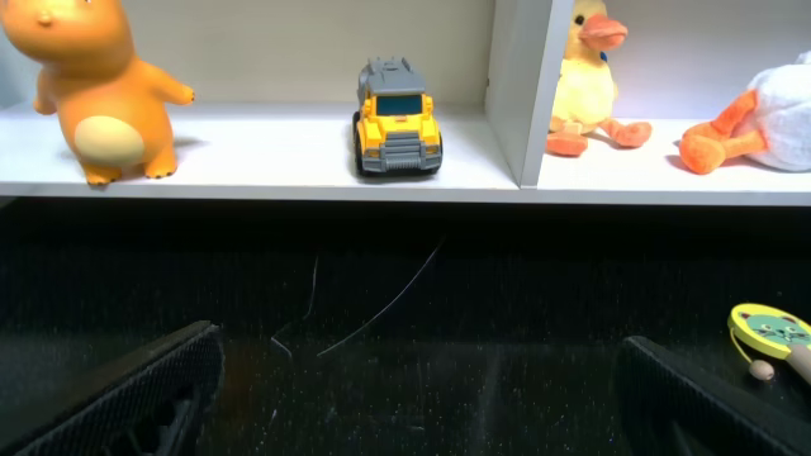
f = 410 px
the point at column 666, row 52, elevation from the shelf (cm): 6.1
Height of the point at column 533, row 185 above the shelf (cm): 0.0
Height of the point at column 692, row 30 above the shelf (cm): 8.1
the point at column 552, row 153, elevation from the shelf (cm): 0.0
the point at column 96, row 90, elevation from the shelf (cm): 6.8
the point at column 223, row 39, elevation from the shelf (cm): 6.4
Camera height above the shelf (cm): 14.4
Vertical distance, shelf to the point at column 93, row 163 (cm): 1.9
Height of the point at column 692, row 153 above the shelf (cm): 1.6
